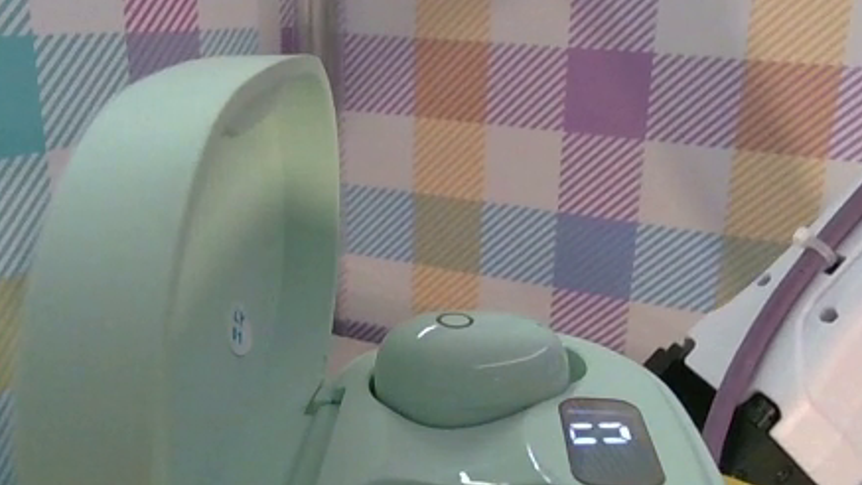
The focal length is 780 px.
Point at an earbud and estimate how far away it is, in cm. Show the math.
Position in the image: (452, 371)
Opposite edges: (375, 369), (569, 369)
Apparent span = 569 - 375 = 194 px
True span ≈ 2.2 cm
Distance from the camera = focal length × true span / apparent span = 780 × 2.2 / 194 = 8.8 cm
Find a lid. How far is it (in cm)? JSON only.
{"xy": [144, 480], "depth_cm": 4.7}
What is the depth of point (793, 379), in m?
0.244
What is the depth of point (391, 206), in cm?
92.1
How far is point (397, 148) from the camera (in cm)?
90.1
